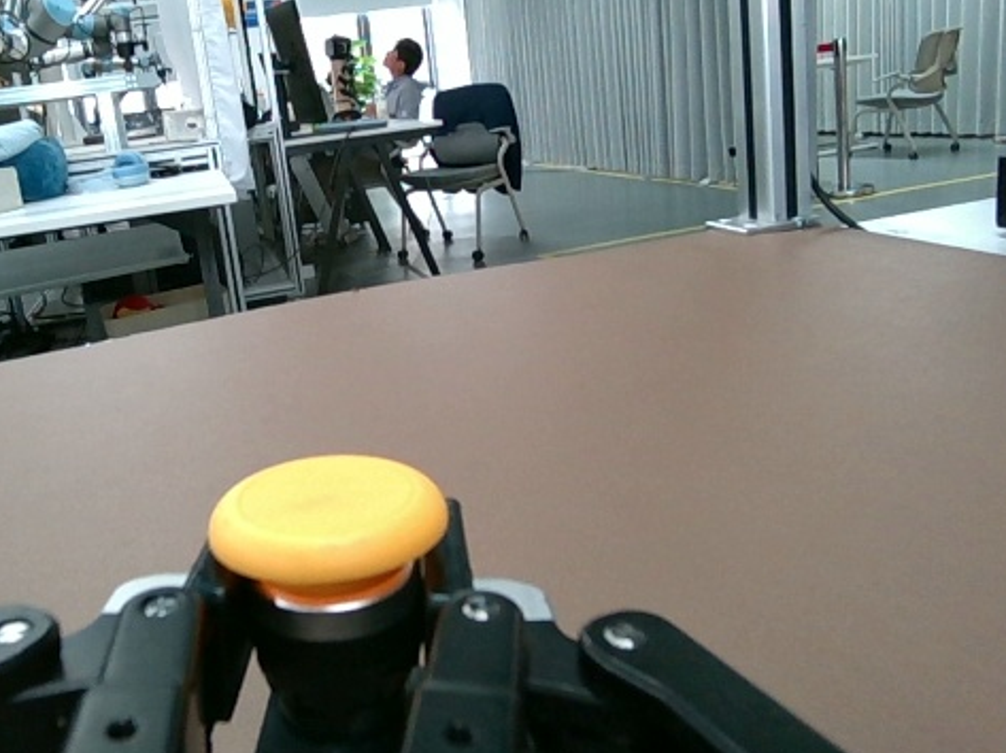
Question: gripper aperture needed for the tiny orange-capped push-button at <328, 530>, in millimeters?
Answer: Roughly 37 mm.

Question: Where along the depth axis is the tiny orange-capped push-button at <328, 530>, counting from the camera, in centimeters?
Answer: Roughly 12.3 cm.

